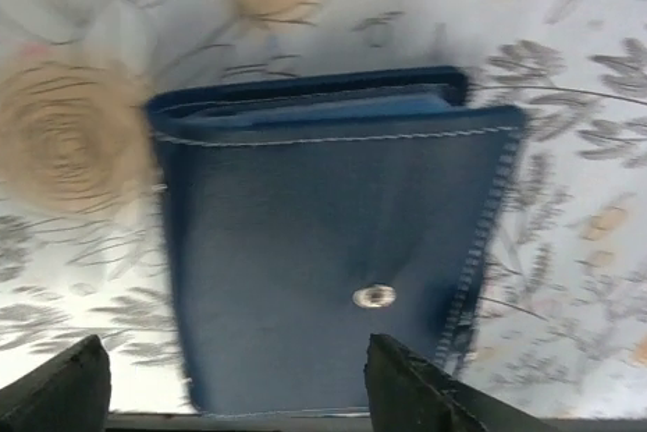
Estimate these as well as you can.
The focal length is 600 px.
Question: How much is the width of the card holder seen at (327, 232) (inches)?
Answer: 3.0 in

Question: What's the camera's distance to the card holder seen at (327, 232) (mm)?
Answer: 138 mm

